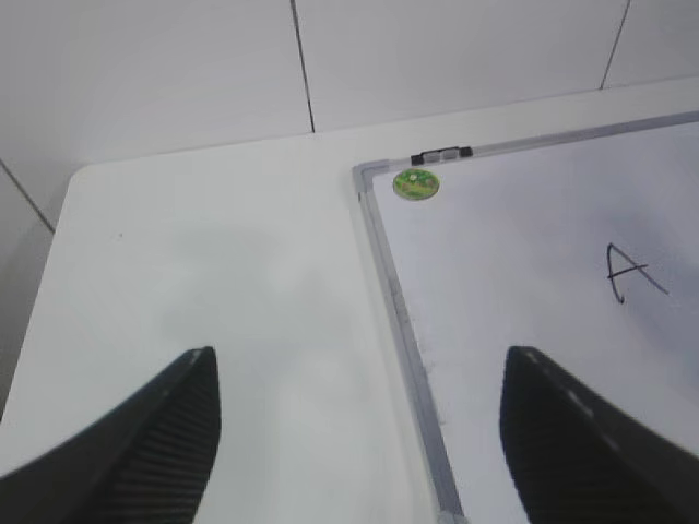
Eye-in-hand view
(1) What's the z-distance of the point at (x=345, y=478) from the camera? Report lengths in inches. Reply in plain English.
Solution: The point at (x=345, y=478) lies at roughly 17.0 in from the camera.
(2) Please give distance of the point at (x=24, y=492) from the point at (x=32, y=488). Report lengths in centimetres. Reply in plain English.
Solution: The point at (x=24, y=492) and the point at (x=32, y=488) sit about 0.1 cm from each other.
